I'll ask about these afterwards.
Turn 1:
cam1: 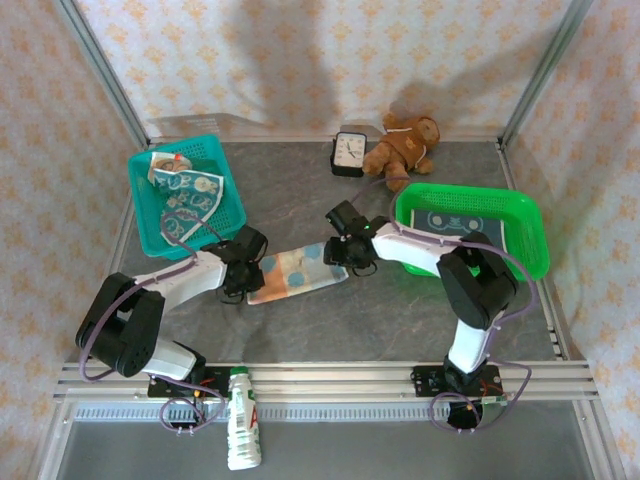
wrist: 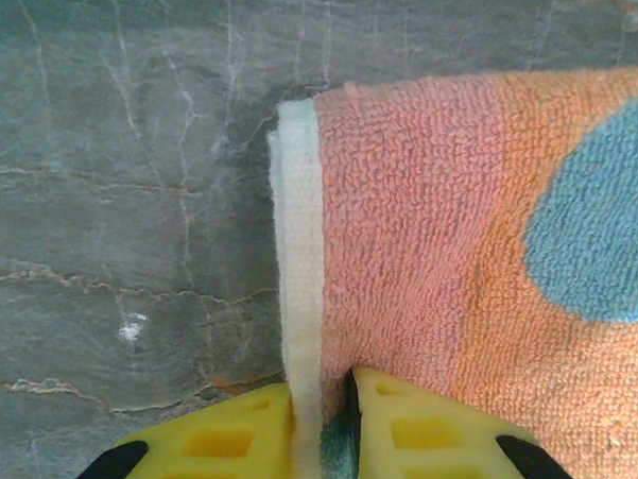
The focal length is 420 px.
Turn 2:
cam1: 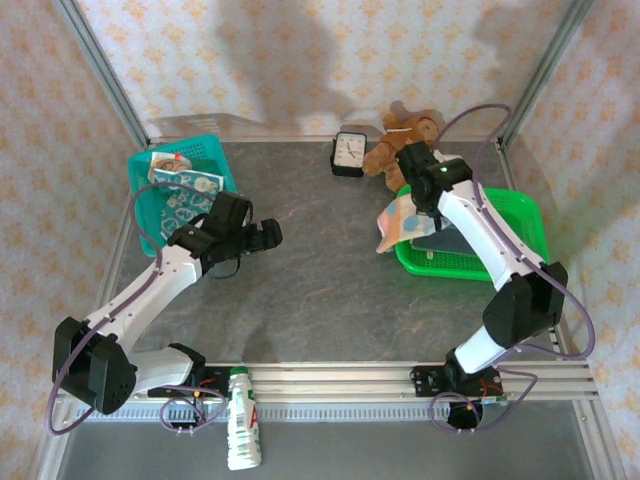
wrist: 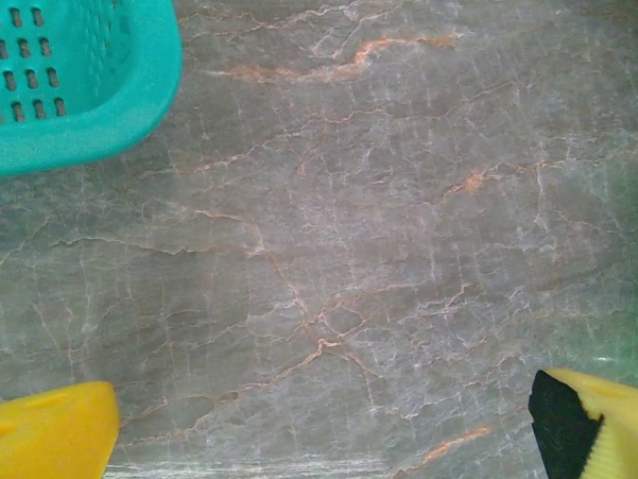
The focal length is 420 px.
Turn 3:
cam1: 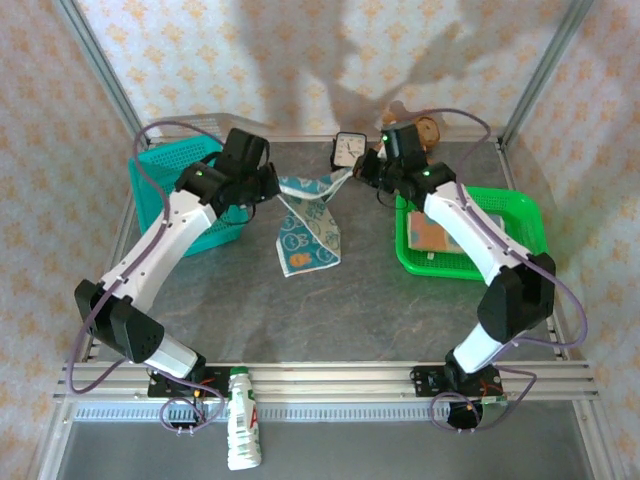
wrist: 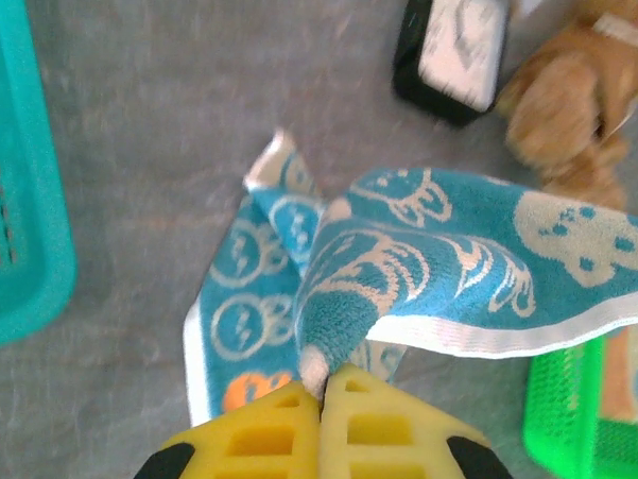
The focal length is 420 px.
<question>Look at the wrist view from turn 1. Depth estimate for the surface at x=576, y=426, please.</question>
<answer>roughly 4.3 in</answer>
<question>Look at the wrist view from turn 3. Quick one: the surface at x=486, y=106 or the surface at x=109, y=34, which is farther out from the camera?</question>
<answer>the surface at x=486, y=106</answer>
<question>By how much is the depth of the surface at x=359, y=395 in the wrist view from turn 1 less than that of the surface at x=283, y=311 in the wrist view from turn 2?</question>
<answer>6.2 in</answer>
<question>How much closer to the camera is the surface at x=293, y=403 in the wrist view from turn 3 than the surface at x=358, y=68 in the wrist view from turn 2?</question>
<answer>7.3 in</answer>
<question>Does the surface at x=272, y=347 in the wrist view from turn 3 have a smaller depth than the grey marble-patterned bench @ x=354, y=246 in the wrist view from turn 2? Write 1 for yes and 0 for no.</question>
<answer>0</answer>
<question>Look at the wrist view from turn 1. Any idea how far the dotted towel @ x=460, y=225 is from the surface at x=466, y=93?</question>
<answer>roughly 1.1 in</answer>
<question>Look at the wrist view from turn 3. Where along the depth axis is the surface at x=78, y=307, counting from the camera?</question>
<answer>roughly 11.6 in</answer>
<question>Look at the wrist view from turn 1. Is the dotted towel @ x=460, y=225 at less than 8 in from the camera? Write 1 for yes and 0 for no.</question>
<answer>1</answer>
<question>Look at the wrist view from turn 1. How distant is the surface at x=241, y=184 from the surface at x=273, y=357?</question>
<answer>roughly 1.6 in</answer>
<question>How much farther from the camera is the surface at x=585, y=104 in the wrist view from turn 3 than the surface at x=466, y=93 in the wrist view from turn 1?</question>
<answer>10.3 in</answer>
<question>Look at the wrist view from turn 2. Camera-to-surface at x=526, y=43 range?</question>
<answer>roughly 12.3 in</answer>
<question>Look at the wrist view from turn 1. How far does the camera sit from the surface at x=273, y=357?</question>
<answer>roughly 3.8 in</answer>
